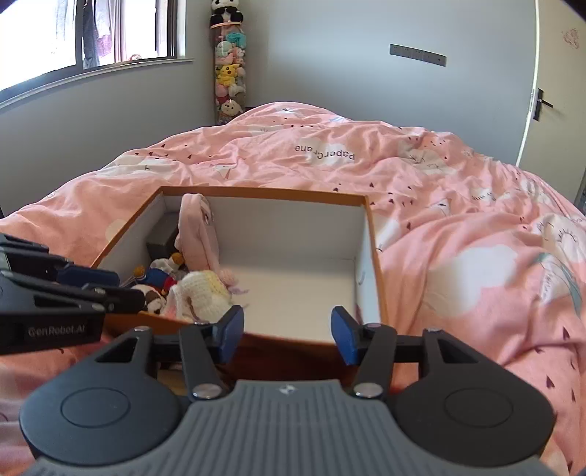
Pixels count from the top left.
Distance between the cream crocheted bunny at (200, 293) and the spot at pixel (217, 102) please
232.2 cm
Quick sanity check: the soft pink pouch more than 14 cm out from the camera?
soft pink pouch not visible
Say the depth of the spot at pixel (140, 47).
163.3 cm
